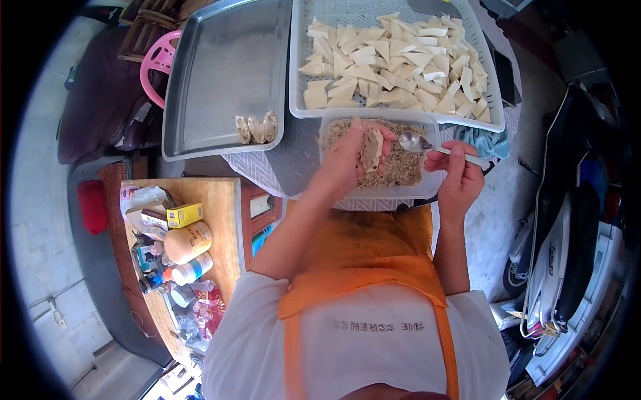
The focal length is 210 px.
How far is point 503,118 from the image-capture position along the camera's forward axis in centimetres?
28.7

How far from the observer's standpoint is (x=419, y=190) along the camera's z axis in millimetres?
364

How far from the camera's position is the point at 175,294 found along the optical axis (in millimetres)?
562

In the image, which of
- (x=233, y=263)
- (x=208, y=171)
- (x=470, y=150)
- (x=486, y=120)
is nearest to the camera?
(x=470, y=150)

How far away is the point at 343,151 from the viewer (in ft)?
0.777

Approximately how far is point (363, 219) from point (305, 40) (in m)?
0.428

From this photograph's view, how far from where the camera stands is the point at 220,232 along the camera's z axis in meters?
0.603

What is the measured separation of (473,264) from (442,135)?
1.137 m

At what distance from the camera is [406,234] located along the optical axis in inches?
16.41

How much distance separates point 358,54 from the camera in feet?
0.959

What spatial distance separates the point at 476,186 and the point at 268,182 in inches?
14.95

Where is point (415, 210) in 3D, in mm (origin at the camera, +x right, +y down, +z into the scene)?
(209, 0, 441)

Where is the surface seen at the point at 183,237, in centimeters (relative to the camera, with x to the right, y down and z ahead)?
(-39.6, 7.5, 47.2)

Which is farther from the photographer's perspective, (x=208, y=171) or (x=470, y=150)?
(x=208, y=171)

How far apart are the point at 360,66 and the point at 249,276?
417 millimetres

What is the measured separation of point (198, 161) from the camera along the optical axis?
1160mm

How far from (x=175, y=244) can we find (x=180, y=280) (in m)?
0.119

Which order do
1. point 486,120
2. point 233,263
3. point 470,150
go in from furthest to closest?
point 233,263, point 486,120, point 470,150

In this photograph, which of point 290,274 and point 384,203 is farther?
point 384,203

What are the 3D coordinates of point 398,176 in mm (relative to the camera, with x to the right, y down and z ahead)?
(143, -65, 373)

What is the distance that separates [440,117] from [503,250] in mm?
1284

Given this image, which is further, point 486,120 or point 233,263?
point 233,263

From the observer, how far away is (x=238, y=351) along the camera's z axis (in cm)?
16.2
